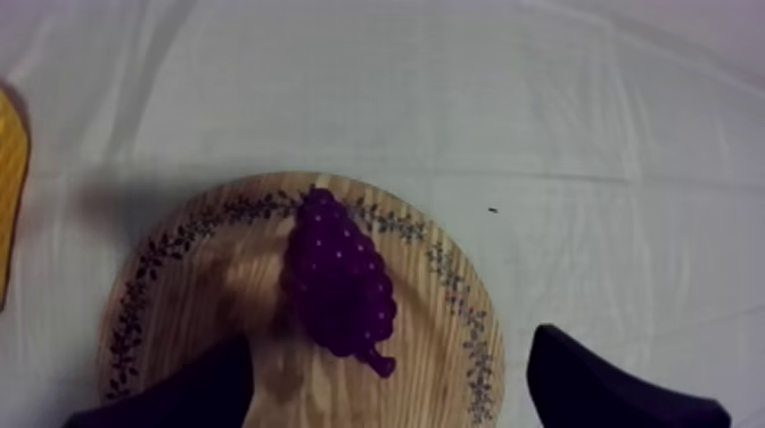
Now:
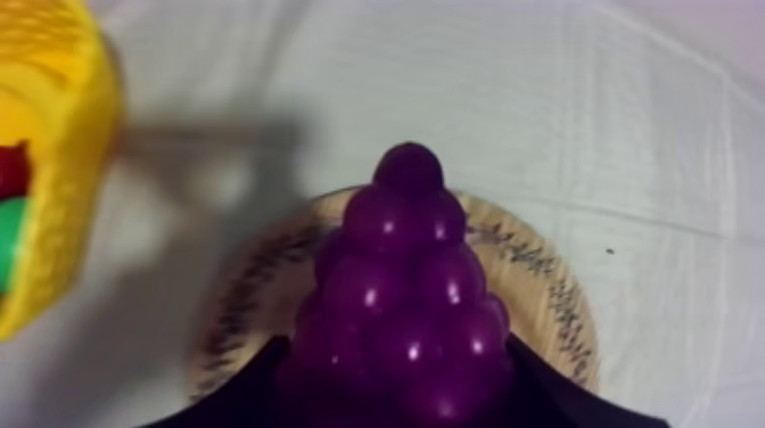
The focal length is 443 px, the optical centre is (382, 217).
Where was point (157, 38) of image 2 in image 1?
[51, 81]
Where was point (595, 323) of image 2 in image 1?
[485, 283]
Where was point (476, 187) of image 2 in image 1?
[337, 167]
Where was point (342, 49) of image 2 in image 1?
[205, 65]
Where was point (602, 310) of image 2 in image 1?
[494, 269]
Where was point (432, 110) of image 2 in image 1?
[288, 105]
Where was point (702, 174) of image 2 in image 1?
[592, 122]
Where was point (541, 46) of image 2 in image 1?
[394, 27]
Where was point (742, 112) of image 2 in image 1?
[634, 56]
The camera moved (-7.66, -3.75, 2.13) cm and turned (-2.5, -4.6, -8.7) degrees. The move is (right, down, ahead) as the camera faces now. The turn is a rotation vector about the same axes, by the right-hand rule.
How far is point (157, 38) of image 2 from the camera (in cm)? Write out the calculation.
Match in image 1: (51, 81)
Lens distortion: too large to triangulate
Estimated depth ~ 31.5 cm
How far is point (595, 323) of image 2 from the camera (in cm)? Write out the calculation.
Match in image 1: (485, 283)
Lens distortion: too large to triangulate
Estimated depth ~ 36.0 cm
